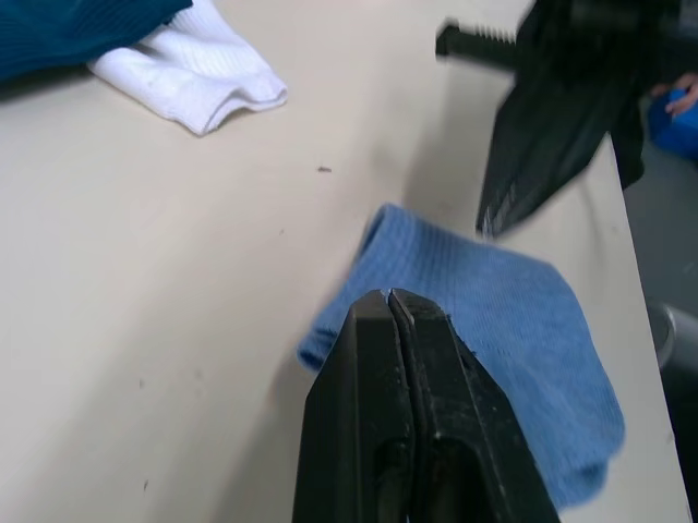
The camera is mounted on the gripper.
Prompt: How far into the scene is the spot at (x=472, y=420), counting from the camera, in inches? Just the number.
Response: 2.4

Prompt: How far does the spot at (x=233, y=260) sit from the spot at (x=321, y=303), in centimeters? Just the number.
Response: 3.8

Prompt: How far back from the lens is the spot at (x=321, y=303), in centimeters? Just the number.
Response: 16.3

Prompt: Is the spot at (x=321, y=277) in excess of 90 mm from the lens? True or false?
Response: true

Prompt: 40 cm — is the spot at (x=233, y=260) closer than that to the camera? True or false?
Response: true

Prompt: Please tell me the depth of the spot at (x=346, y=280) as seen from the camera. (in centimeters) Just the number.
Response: 16.4

